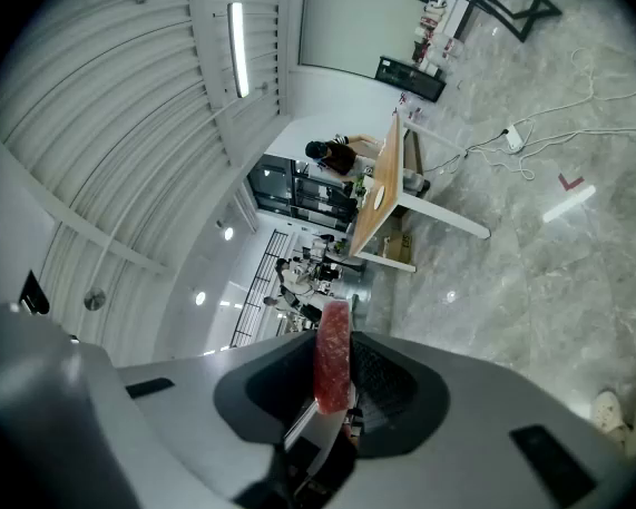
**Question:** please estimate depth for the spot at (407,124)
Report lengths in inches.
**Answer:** 44.6 inches

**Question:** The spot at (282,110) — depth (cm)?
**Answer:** 326.2 centimeters

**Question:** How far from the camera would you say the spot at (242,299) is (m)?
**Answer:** 7.057 meters

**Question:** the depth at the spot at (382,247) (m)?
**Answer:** 2.289 meters

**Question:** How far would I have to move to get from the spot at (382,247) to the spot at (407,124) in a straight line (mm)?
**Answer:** 1574 millimeters

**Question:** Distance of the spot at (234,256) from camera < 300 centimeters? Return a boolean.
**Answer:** false

